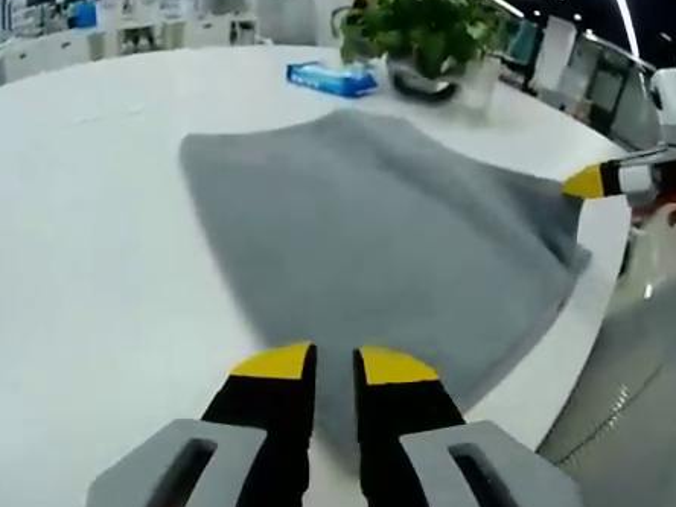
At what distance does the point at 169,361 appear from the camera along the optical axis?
0.152m

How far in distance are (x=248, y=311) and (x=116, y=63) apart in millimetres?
881

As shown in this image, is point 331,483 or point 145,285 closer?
point 331,483

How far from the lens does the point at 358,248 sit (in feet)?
0.808

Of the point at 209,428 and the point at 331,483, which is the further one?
the point at 331,483

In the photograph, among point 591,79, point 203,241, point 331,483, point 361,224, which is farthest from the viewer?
point 591,79

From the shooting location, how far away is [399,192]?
0.320 metres

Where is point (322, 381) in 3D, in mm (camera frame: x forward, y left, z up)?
(164, 8, -69)

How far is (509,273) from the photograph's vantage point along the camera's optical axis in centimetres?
25.4

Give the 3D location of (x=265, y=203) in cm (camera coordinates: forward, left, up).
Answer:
(26.8, 6.1, 4.2)

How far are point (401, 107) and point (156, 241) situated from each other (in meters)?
0.519

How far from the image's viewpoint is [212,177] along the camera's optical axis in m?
0.283

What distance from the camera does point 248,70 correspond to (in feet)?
2.034

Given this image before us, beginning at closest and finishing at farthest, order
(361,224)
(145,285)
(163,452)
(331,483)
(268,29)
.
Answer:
(163,452), (331,483), (145,285), (361,224), (268,29)

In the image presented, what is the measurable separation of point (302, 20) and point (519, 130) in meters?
2.106

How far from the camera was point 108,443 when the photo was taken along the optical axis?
10.8 cm

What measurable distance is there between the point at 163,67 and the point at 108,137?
1.357ft

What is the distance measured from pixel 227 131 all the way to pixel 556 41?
604.3cm

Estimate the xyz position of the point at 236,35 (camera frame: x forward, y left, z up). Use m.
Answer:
(2.260, 0.888, 1.880)

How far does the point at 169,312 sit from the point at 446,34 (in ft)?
2.101

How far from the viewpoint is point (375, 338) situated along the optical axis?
0.189m

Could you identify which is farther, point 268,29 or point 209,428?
point 268,29

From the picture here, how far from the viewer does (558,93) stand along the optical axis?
3.961m
